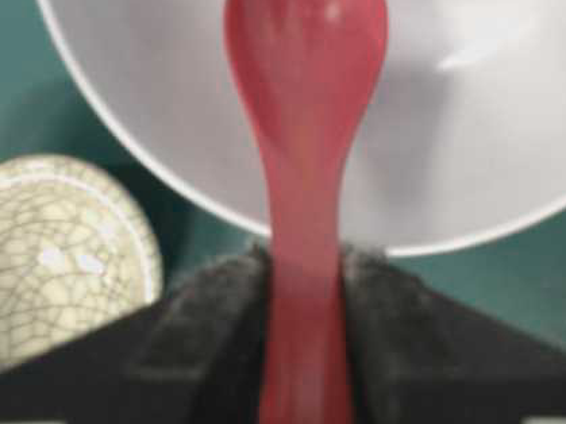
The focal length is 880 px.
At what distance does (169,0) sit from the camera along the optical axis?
0.700 ft

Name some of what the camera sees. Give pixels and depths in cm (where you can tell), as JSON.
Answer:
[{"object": "small dish", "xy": [47, 254], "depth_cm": 27.4}, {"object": "bowl", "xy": [541, 91], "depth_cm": 21.0}, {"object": "spoon", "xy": [304, 65]}]

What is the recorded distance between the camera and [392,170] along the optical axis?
0.694 feet

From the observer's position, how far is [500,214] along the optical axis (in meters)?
0.194

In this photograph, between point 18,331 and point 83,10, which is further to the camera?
point 18,331

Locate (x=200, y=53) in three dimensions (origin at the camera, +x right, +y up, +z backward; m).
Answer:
(-0.020, 0.039, -0.217)

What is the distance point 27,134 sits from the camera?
0.270 m

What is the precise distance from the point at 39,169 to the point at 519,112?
0.129m

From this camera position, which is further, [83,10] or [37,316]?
[37,316]

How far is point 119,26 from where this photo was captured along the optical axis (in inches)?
7.91

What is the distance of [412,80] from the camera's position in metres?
0.228

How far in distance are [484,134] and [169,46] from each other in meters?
0.079

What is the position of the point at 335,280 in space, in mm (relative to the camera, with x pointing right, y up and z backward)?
(9, -12, -153)

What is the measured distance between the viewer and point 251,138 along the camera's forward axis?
21.2cm

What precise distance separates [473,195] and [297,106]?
5.7cm

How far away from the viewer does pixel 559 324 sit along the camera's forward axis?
26.6 cm

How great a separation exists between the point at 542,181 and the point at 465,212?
18 mm

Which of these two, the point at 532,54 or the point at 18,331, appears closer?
the point at 532,54
